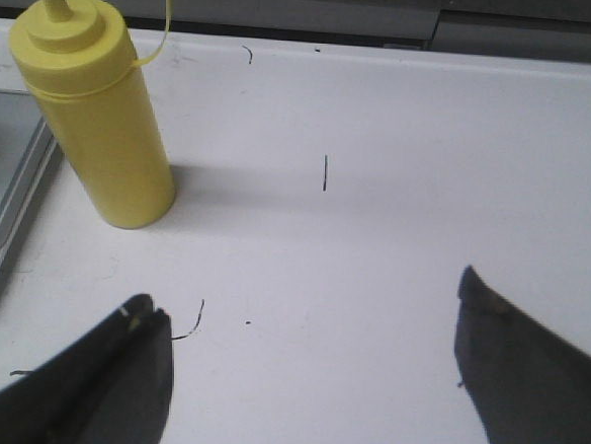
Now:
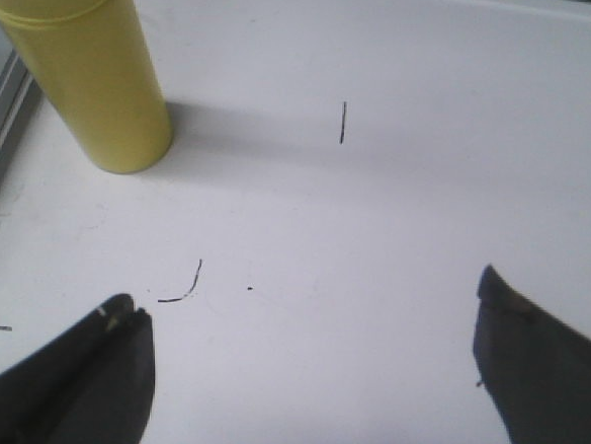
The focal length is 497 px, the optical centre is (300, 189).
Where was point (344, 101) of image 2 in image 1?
[325, 155]
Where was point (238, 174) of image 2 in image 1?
[235, 223]
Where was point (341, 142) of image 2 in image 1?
[324, 189]
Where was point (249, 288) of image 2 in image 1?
[247, 322]
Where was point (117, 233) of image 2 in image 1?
[128, 281]
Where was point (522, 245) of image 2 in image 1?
[495, 272]
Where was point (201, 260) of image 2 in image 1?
[204, 300]
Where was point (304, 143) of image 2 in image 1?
[292, 193]
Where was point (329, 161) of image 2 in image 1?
[316, 207]
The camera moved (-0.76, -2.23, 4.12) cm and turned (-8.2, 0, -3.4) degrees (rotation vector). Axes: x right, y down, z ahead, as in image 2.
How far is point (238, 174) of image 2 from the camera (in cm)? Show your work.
Match in image 1: (235, 223)
Lens distortion: small
Corrected for the turn = (235, 223) rotated by (8.2, 0, 3.4) degrees = (235, 148)
Shift in y = 148 - 174 = -26 px
Pixels from centre = 148 - 189 = -41 px
Depth = (focal length * move down - pixels from centre * move ahead) / shift = (497 * (-2.23) - (-41) * 4.12) / (-26) = (-1108.31 - (-168.92)) / (-26) = -939.39 / (-26) = 36.1 cm
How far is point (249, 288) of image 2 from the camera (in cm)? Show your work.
Match in image 1: (247, 322)
Lens distortion: small
Corrected for the turn = (247, 322) rotated by (8.2, 0, 3.4) degrees = (243, 245)
Shift in y = 245 - 288 = -43 px
Pixels from centre = 245 - 189 = 56 px
Depth = (focal length * move down - pixels from centre * move ahead) / shift = (497 * (-2.23) - 56 * 4.12) / (-43) = (-1108.31 - 230.72) / (-43) = -1339.03 / (-43) = 31.1 cm
